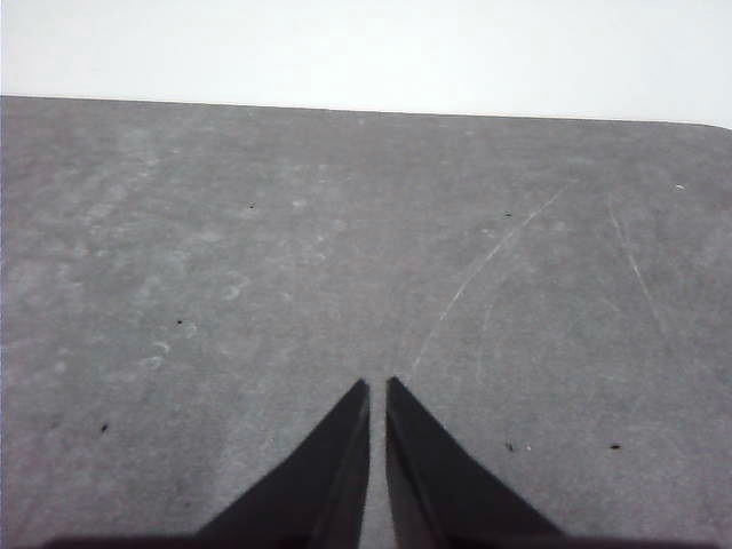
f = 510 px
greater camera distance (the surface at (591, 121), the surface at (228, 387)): the surface at (591, 121)
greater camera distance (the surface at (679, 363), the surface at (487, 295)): the surface at (487, 295)
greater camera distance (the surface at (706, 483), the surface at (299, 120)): the surface at (299, 120)
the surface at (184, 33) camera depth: 64.4 centimetres
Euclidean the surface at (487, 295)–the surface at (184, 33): 52.8 centimetres
